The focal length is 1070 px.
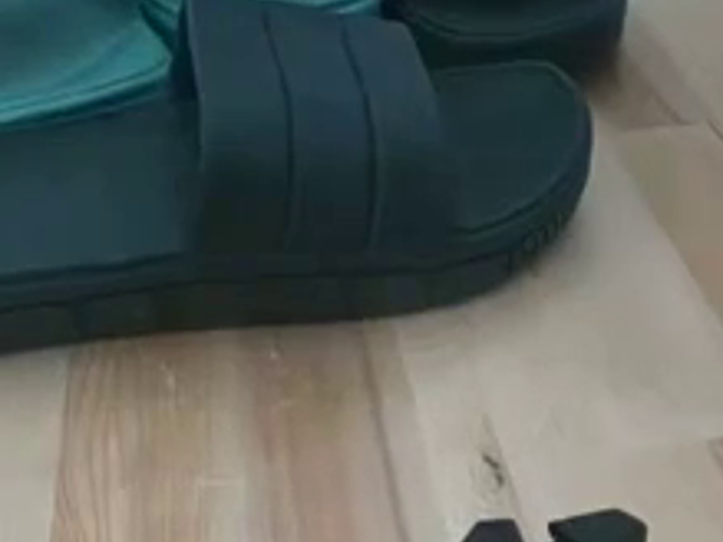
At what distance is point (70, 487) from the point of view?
0.253 metres

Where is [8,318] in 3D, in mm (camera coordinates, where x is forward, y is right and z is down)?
(285, -92, 13)

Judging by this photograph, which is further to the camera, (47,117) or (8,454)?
(47,117)

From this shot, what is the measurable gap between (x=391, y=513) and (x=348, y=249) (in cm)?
7.6

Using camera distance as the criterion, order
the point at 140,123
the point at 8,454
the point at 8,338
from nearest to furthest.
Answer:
the point at 8,454 < the point at 8,338 < the point at 140,123

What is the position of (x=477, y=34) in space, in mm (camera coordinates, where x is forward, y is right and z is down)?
(392, 42, -84)

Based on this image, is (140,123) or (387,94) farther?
(140,123)

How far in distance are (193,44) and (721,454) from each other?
172mm

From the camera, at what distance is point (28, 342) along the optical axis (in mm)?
289

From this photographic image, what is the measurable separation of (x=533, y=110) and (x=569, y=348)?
87mm

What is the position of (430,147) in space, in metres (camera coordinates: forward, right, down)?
(0.292, 0.019, -0.033)

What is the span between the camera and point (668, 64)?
0.421 m

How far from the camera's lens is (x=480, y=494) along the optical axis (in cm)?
24.5

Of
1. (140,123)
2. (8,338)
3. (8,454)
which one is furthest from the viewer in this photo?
(140,123)

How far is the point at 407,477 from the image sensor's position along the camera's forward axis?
0.821 feet

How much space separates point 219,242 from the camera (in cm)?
28.1

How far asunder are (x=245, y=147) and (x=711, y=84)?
0.209 m

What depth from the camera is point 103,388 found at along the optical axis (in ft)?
0.920

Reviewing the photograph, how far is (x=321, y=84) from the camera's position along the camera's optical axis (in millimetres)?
293

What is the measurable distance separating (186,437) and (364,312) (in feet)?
0.204

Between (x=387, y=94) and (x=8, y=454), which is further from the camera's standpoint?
(x=387, y=94)

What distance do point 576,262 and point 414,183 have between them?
0.061m

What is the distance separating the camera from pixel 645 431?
0.851 ft
